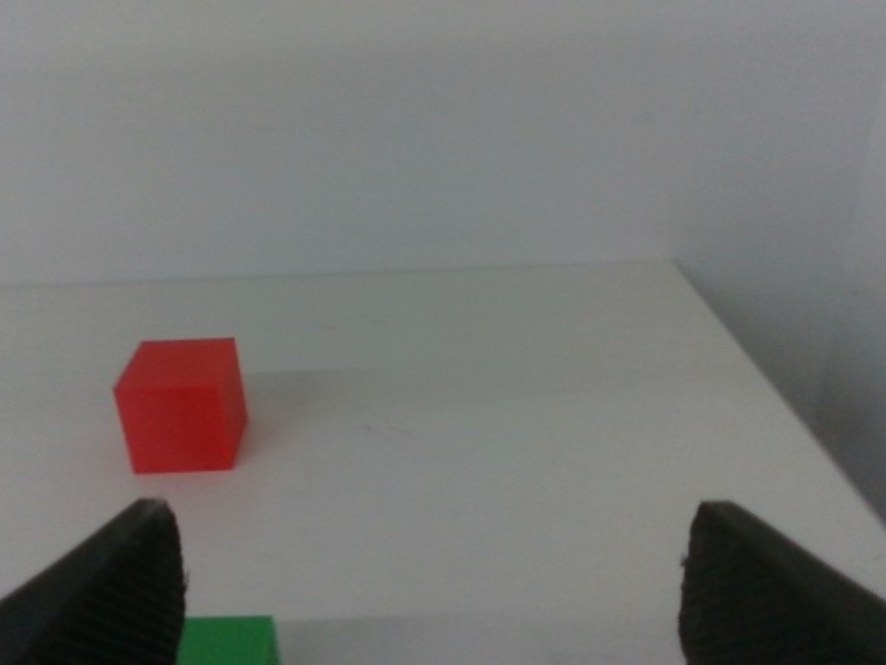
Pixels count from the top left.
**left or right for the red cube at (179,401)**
left

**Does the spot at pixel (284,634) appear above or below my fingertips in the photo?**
below

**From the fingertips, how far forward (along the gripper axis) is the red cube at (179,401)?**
approx. 0.273 m

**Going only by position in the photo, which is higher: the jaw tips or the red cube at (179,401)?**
the red cube at (179,401)

